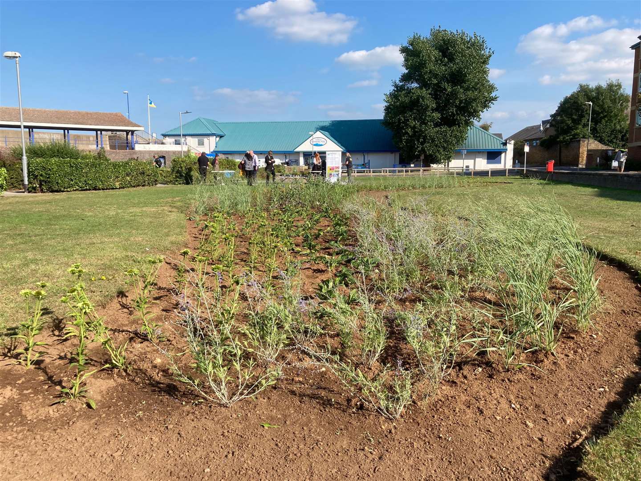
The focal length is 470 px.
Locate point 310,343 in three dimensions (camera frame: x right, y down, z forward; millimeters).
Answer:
(-66, 707, 3264)

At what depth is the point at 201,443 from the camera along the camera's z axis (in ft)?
7.64

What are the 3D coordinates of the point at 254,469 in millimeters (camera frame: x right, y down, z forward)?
(-300, 1045, 2162)

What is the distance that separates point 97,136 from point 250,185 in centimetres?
3281

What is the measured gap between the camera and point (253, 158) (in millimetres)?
16281

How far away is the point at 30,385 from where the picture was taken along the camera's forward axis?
2.87 metres

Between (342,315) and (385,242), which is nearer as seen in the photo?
(342,315)

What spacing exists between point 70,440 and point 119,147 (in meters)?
44.6

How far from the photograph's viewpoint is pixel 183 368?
10.0 feet

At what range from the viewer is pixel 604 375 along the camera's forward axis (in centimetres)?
298

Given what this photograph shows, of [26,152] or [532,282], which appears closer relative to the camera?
[532,282]

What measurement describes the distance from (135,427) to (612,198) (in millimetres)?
14006

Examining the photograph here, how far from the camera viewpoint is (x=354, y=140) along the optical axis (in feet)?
170

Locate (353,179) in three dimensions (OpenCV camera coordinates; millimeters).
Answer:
(1354, -2533, 19609)

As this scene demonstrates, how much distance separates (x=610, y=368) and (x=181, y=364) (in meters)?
2.78

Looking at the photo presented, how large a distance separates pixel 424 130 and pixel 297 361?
127ft

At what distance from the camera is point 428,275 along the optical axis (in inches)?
183

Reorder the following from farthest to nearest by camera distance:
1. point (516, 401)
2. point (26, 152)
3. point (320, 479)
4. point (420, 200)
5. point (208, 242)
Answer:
point (26, 152) → point (420, 200) → point (208, 242) → point (516, 401) → point (320, 479)

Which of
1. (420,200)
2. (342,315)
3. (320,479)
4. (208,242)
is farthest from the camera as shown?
(420,200)

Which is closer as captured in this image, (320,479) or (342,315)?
(320,479)

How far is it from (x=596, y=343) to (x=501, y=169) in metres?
45.8

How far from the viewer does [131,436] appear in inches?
93.9

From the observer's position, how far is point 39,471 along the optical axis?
2129mm
